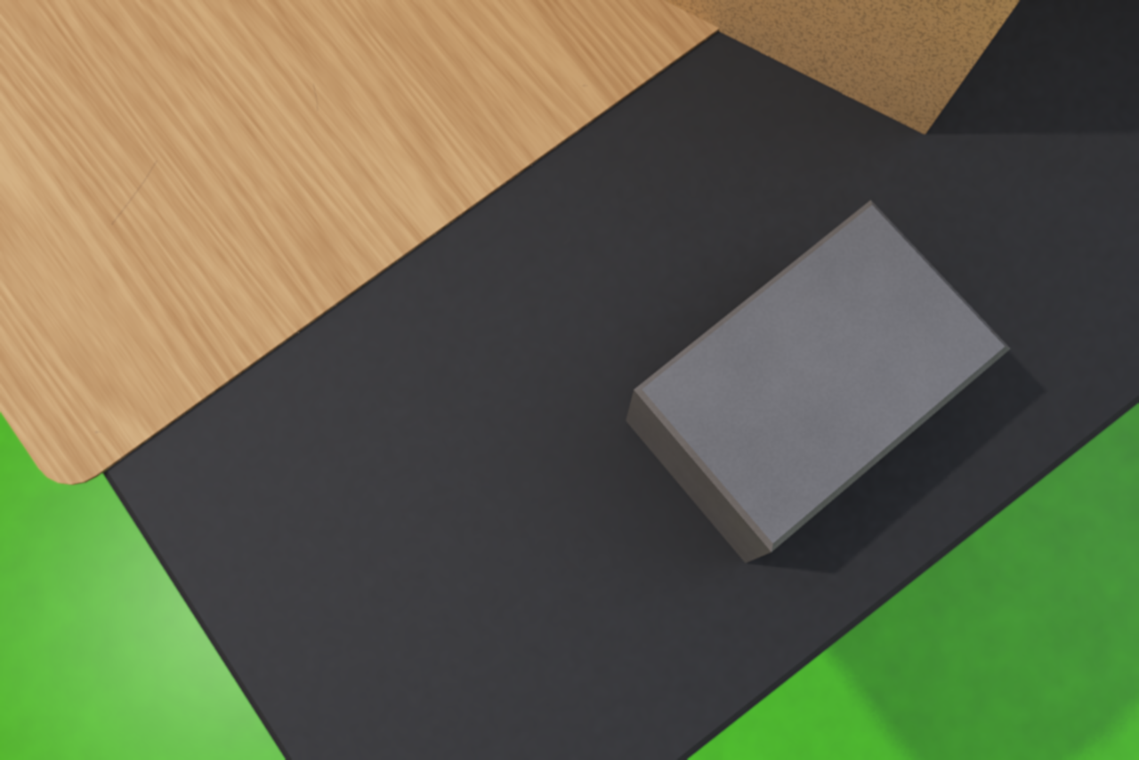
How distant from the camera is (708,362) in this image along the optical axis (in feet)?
0.86

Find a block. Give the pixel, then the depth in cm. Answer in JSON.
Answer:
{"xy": [811, 382], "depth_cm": 26.2}

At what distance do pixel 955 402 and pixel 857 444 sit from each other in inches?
2.36

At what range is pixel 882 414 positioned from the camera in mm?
260

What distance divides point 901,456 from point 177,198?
22.0 centimetres

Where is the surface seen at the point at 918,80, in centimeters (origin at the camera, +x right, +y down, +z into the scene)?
(9.7, -8.3, 30.0)

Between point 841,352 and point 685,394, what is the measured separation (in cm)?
4.0

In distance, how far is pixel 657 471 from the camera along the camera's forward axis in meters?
0.30

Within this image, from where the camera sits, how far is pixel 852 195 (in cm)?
31.7

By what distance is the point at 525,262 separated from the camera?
12.29 inches

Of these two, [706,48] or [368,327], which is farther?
[706,48]

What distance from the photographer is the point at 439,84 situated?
324mm

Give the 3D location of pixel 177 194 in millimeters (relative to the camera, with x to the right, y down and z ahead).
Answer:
(-115, -54, 316)

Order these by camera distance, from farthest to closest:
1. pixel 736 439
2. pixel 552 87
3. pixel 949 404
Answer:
pixel 552 87 → pixel 949 404 → pixel 736 439

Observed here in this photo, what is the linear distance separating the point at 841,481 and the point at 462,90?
0.16 meters

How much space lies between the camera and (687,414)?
26.0 cm

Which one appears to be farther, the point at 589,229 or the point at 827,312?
the point at 589,229

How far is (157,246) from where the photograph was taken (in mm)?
312
